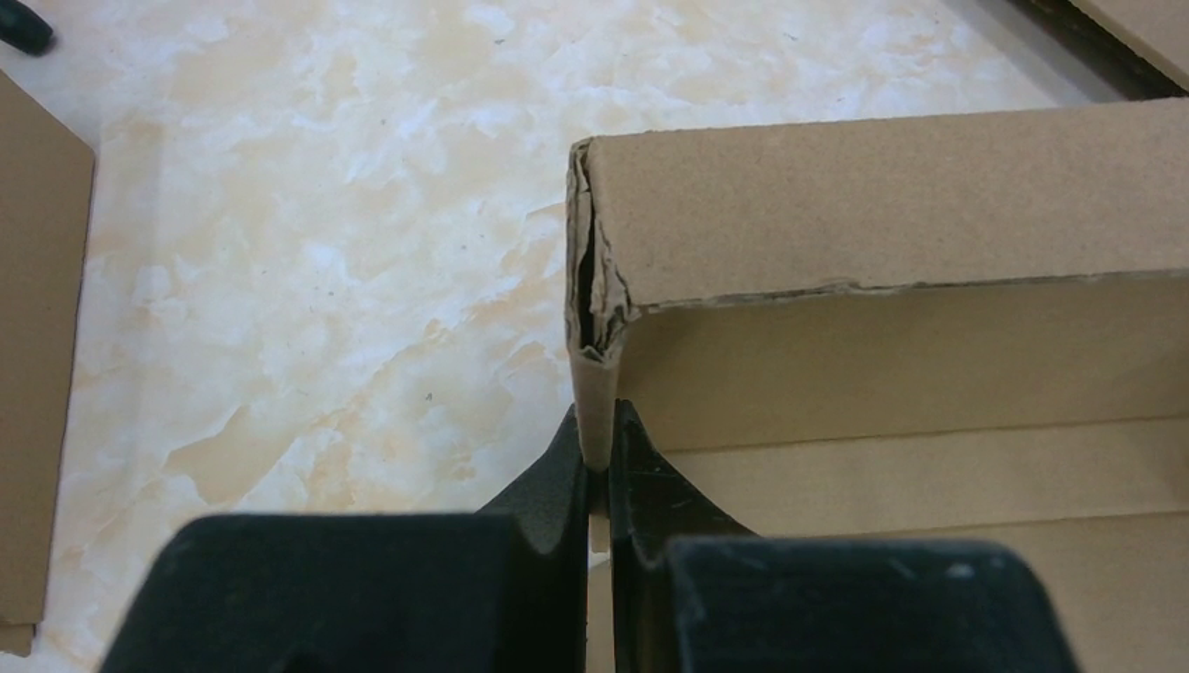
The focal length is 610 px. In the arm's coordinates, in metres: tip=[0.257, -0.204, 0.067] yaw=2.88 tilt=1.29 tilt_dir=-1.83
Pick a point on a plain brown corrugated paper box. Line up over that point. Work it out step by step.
Plain brown corrugated paper box: pixel (46, 160)
Going straight down, the gripper lands at: (604, 415)
Offset right in the image ≈ -0.206 m
Offset up in the image ≈ 0.105 m
Image right, in the arm's axes = (cos(yaw), sin(yaw)) = (cos(2.88), sin(2.88)) = (-0.966, 0.259)
Image up, in the arm's axes = (-sin(yaw), cos(yaw)) = (-0.259, -0.966)
Move = offset right × image right + offset up × image up = -0.206 × (-0.966, 0.259) + 0.105 × (-0.259, -0.966) = (0.172, -0.155) m
New position = tip + move = (0.257, -0.204) + (0.172, -0.155) = (0.429, -0.359) m
Distance to move = √(0.172² + (-0.155)²) = 0.232 m
Already lined up (within 0.02 m)? 0.232 ≥ 0.02, so no
